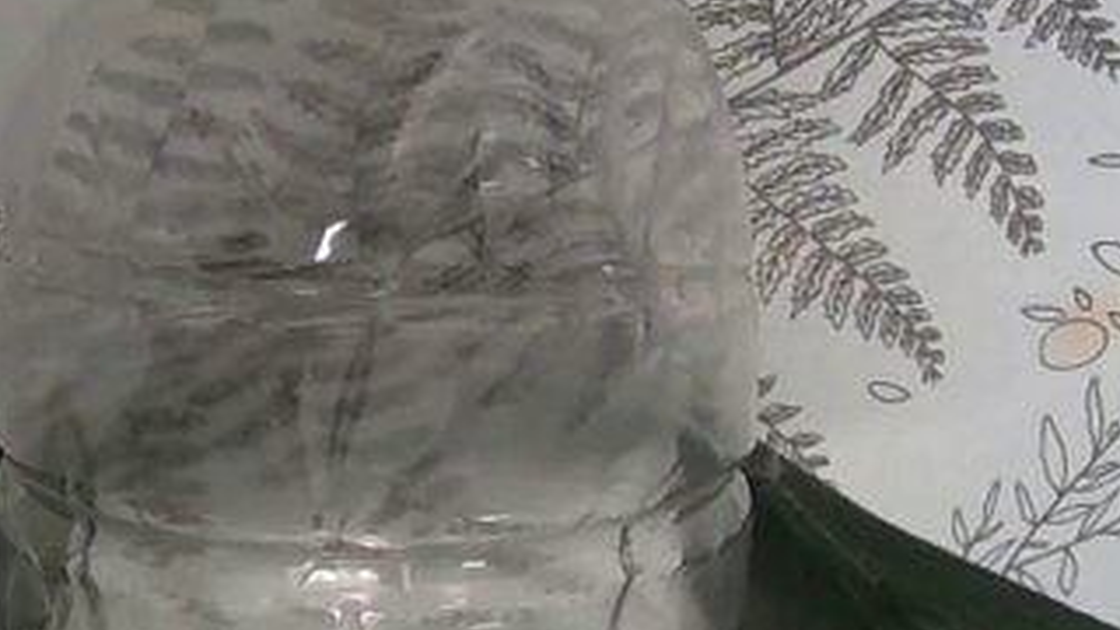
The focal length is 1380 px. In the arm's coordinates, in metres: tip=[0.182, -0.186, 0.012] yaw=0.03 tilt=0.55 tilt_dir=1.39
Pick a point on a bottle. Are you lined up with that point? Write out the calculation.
Bottle: pixel (372, 365)
Going straight down, the gripper lands at: (376, 438)
Gap right in the image ~ -0.005 m
Gap up in the image ~ 0.029 m
Image right, in the arm's axes = (cos(yaw), sin(yaw)) = (cos(0.03), sin(0.03)) = (1.000, 0.030)
Image up, in the arm's axes = (-sin(yaw), cos(yaw)) = (-0.030, 1.000)
Move = gap right * image right + gap up * image up = -0.005 * (1.000, 0.030) + 0.029 * (-0.030, 1.000) = (-0.006, 0.029) m
New position = tip + move = (0.182, -0.186) + (-0.006, 0.029) = (0.176, -0.157) m
Distance to move = sqrt((-0.006)**2 + 0.029**2) = 0.030 m
Lined up (within 0.02 m)? 0.030 >= 0.02, so no
